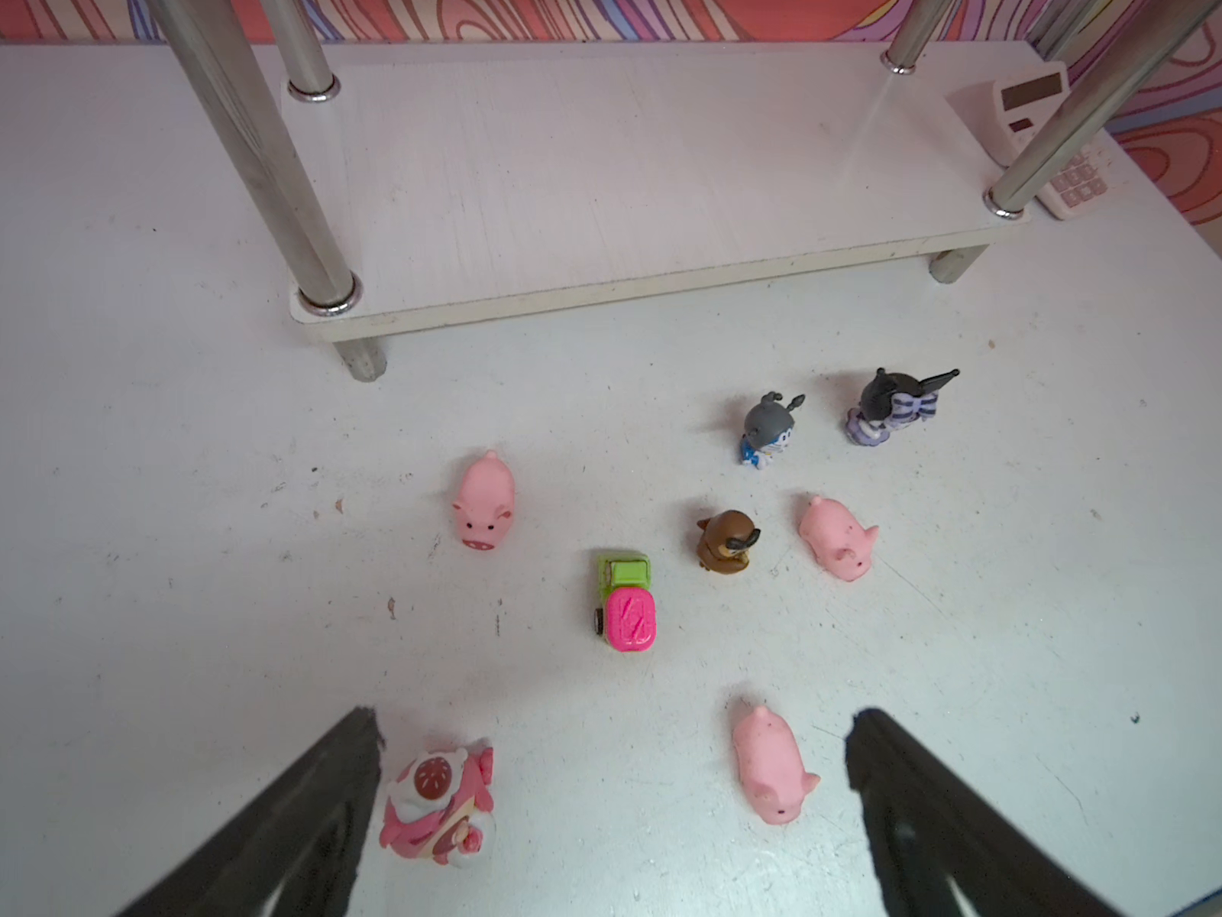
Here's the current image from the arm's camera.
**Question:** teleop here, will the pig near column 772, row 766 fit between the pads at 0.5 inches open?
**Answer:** No

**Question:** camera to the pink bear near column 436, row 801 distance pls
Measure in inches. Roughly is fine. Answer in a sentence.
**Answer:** I'd estimate 7 inches.

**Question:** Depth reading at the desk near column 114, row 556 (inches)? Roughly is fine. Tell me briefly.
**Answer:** 10 inches, roughly.

